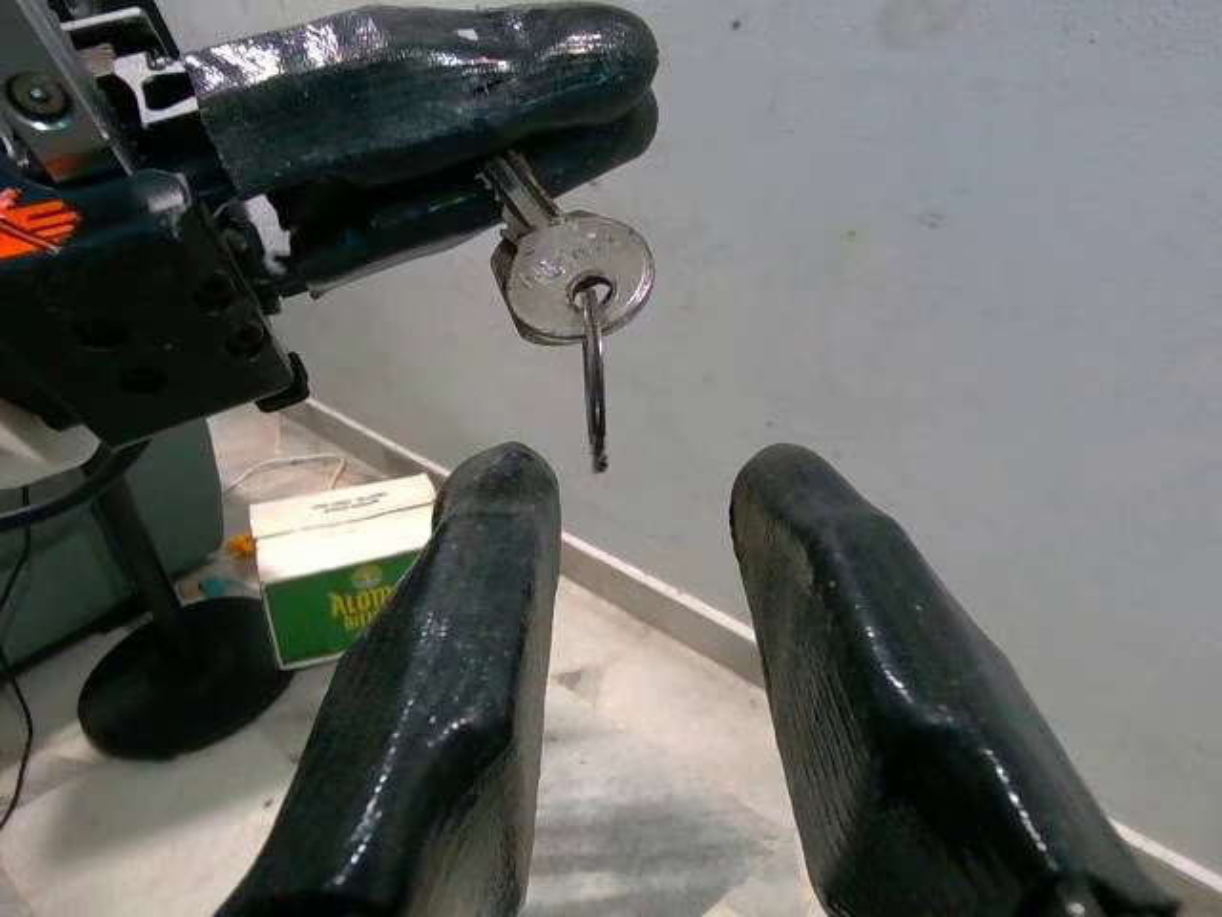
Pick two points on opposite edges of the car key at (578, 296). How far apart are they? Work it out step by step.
Actual size: about 2.2 cm
Edge pixels: (518, 330), (651, 256)
Size in pixels = sqrt((651 - 518)^2 + (330 - 256)^2) = 152 px
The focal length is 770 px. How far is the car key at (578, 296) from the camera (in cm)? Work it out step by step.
Distance from the camera = focal length * actual size / size in pixels = 770 * 2.2 / 152 = 11.1 cm
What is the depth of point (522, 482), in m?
0.099
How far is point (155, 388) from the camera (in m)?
0.112
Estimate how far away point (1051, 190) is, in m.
0.636
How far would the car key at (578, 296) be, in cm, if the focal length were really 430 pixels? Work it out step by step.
Distance from the camera = focal length * actual size / size in pixels = 430 * 2.2 / 152 = 6.2 cm
